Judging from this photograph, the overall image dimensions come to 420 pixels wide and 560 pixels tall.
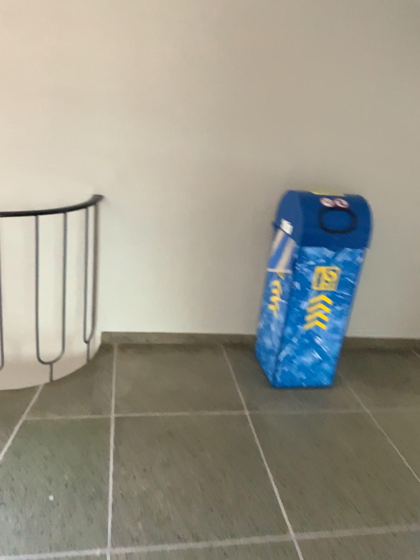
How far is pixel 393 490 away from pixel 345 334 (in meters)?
1.29

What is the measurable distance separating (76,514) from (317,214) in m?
1.69

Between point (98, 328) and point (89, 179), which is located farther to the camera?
point (98, 328)

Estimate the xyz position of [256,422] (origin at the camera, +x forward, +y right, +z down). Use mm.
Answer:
(2346, 234, 742)

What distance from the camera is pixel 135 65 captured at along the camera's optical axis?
7.74 ft

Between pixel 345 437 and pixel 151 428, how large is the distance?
951 millimetres

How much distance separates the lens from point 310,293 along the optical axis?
2.45 meters

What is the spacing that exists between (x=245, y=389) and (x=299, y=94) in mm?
1644

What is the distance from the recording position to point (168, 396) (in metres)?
2.47

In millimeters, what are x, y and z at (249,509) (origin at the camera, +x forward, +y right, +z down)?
(1842, 158, 927)

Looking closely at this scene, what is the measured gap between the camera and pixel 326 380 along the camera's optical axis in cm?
265

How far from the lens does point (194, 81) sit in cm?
244

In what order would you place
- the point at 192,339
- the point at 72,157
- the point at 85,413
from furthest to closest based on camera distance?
the point at 192,339 > the point at 72,157 > the point at 85,413

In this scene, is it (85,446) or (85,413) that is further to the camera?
(85,413)

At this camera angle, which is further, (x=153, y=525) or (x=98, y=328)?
(x=98, y=328)

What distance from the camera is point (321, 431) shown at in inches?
91.7

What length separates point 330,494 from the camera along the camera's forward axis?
1.95 meters

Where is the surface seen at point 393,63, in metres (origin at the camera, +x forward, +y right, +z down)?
(2.57, 1.01, -1.15)

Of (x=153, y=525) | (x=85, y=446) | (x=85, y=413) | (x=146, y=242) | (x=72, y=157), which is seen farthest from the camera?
(x=146, y=242)

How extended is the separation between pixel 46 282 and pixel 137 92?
1.18m

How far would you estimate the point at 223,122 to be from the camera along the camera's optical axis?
8.31 ft

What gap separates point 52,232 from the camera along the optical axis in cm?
261

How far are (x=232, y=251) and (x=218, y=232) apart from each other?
0.49 feet
